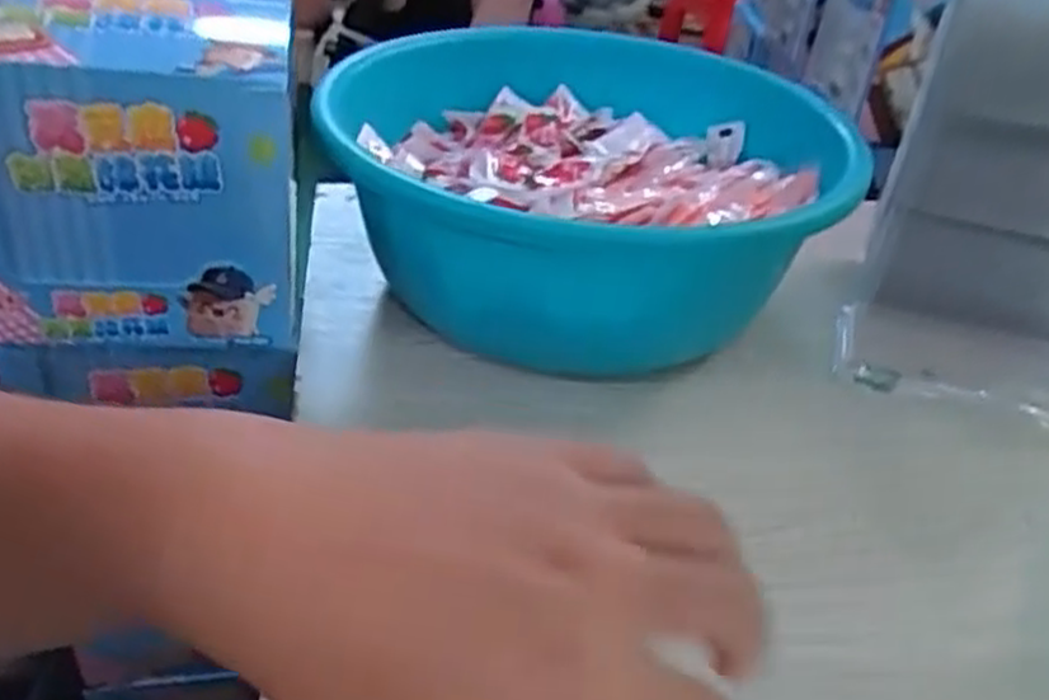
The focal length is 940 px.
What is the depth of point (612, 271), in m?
0.444
